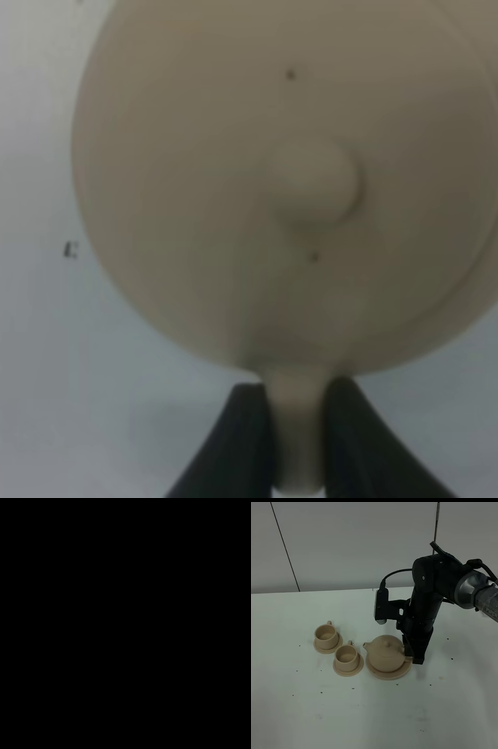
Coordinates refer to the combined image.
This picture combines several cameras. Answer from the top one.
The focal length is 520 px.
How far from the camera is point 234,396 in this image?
10.5 cm

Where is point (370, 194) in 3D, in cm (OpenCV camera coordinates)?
(2.8, -1.3, 11.9)

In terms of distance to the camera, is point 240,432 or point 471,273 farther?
point 471,273

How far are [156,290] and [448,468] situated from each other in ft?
0.306

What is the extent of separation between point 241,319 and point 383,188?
4.6 cm

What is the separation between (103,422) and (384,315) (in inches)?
3.20

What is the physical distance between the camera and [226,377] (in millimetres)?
142

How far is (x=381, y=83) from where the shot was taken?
0.114m

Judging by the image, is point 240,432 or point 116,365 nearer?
point 240,432

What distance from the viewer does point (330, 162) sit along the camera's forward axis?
0.117m

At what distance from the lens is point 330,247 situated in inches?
4.79

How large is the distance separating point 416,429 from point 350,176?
0.073 metres

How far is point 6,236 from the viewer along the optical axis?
0.136m

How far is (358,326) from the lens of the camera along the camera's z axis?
0.126 metres

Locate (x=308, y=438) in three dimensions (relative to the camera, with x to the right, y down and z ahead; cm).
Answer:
(1.1, 3.6, 10.1)

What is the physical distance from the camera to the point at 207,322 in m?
0.128

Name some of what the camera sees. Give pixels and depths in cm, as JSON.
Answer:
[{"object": "teapot", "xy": [309, 187], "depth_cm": 11.8}]
